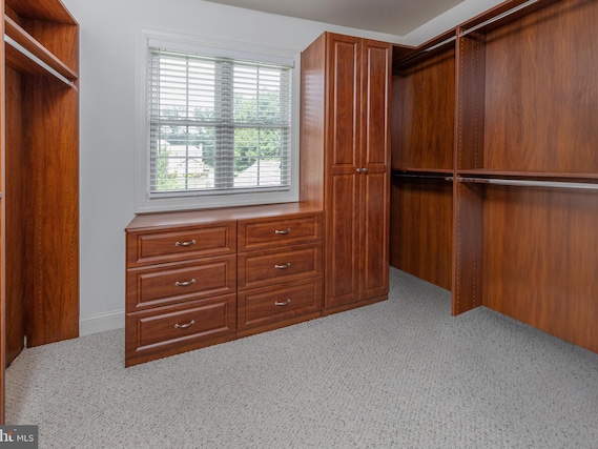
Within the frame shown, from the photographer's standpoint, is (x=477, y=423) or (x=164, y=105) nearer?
(x=477, y=423)

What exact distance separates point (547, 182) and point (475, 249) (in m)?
0.82

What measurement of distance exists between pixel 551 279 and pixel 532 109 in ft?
4.00

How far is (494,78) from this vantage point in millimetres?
2867

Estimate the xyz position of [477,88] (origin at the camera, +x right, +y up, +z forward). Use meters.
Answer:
(1.45, 1.10, 2.91)

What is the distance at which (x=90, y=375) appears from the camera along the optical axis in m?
2.16

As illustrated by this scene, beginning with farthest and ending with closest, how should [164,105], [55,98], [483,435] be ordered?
1. [164,105]
2. [55,98]
3. [483,435]

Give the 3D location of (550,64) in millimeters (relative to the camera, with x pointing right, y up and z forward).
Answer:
(1717, 1093, 2454)

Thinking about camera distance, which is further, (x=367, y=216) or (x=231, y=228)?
(x=367, y=216)

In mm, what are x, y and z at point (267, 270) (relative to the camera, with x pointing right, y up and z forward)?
(-235, -345, 2695)

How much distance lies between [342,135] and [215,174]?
112cm

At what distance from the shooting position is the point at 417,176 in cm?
368

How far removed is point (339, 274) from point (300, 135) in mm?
1355

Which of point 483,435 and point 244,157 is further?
point 244,157

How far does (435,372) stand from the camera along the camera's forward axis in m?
2.17

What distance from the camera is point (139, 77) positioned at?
274 centimetres

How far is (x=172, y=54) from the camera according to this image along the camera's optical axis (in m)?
2.86

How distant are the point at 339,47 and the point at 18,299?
9.61ft

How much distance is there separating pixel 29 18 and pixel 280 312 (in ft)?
8.61

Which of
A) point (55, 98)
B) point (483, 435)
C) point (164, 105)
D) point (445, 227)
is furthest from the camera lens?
point (445, 227)

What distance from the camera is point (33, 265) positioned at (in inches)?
97.9

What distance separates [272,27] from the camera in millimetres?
3205

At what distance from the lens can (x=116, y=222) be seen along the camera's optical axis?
2766 millimetres
